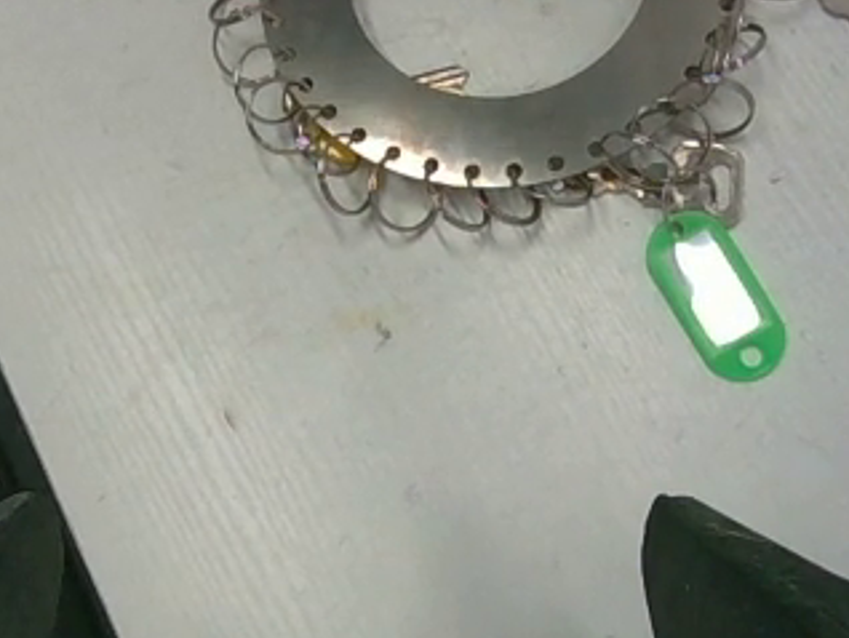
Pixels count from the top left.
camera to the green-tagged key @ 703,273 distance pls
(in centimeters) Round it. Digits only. 28
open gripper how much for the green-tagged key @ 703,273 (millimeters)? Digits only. 22
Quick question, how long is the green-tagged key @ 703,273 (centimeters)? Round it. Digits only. 5
